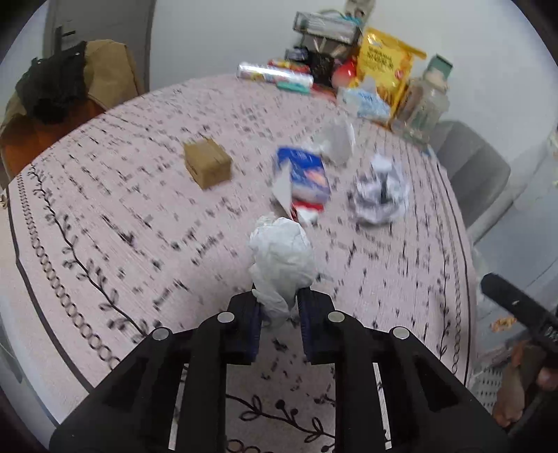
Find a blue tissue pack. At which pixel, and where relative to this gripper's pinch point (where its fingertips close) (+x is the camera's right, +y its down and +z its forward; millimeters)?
[303,174], offset (25, -82, 74)

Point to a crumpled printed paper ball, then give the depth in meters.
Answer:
(380,195), 0.188 meters

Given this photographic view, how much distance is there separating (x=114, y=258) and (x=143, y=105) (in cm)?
32.3

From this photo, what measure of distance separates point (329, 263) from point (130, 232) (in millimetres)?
166

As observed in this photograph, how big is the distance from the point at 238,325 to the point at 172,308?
0.234ft

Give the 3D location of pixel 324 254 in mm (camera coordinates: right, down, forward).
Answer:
(38, 26, 176)

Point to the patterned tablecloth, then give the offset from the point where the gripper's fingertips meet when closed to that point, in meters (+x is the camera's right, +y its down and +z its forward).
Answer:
(105,209), offset (-0.159, -0.047, 0.019)

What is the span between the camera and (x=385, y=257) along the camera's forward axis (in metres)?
0.19

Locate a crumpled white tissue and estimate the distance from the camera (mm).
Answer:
[281, 258], 100 mm

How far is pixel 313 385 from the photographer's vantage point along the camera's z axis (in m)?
0.11

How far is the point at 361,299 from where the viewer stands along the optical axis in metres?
0.15

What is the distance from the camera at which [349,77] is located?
560 millimetres

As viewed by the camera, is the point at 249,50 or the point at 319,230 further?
the point at 249,50

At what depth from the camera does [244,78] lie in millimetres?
475

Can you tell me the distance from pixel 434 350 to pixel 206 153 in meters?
0.28

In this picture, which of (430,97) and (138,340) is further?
(430,97)

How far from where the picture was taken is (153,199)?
0.560 ft

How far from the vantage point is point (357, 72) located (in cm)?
53.1

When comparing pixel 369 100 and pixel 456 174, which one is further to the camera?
pixel 456 174

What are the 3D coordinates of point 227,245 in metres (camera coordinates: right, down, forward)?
(-0.039, 0.017, 0.161)

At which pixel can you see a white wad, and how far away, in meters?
(335, 141), 0.240 meters

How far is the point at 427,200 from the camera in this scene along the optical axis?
292mm

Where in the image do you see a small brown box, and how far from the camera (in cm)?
(208, 164), 17.6 cm
